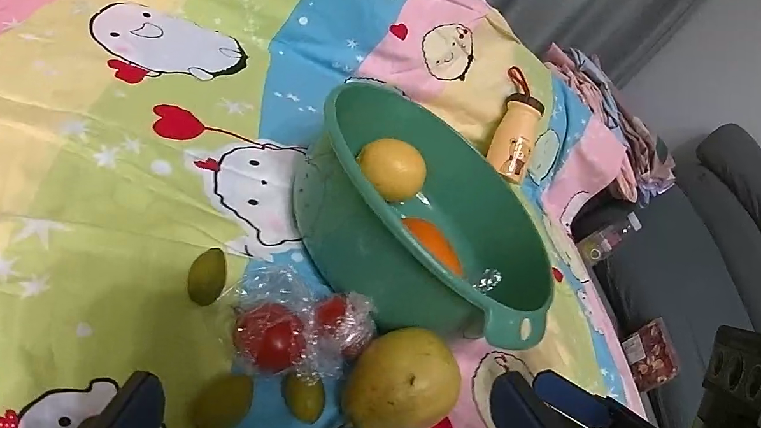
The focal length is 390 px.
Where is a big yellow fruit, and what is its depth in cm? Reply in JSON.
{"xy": [402, 386], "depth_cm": 16.9}
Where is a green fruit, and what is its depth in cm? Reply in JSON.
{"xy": [222, 403], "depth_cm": 15.0}
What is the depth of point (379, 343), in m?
0.188
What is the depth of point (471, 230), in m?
0.344
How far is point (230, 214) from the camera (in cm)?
23.1
